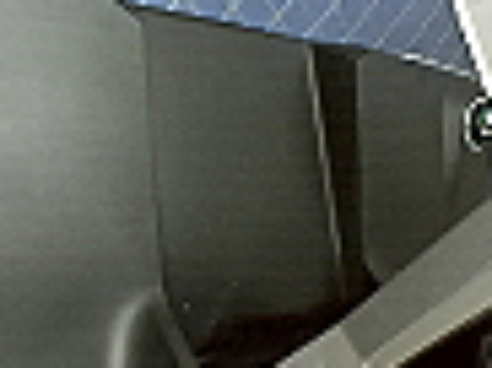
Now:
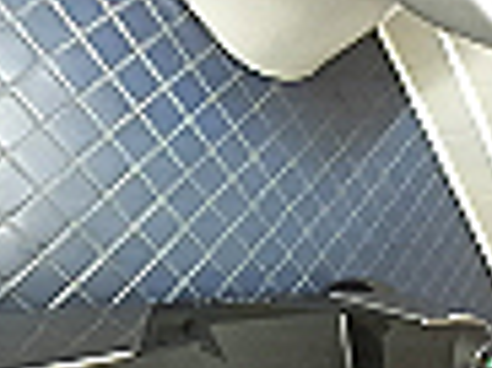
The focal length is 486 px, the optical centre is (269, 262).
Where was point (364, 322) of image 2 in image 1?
[333, 50]
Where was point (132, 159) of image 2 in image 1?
out of view
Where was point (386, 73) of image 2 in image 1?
out of view
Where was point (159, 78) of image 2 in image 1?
out of view
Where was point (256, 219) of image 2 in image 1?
out of view
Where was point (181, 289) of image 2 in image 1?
hidden
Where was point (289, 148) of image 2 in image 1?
out of view
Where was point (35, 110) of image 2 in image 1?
out of view
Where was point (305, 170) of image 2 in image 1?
out of view
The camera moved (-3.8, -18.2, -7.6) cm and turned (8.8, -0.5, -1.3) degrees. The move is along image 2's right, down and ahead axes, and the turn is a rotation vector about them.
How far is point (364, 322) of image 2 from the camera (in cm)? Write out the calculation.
Same point in image 1: (333, 50)
Lens distortion: small
Corrected for the turn = (333, 50) rotated by (-8.8, 0.5, 1.3) degrees = (338, 135)
Parallax in y = 135 - 322 = -187 px
Pixels from centre = 135 - 262 = -127 px
Depth = (focal length · move down - pixels from centre · move ahead) / parallax = (486 · (-18.2) - (-127) · (-7.6)) / (-187) = (-8845.2 - 965.2) / (-187) = -9810.4 / (-187) = 52.5 cm
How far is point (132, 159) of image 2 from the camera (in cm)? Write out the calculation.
Same point in image 1: out of view, so can't triangulate
Estimated depth ≈ 62.1 cm
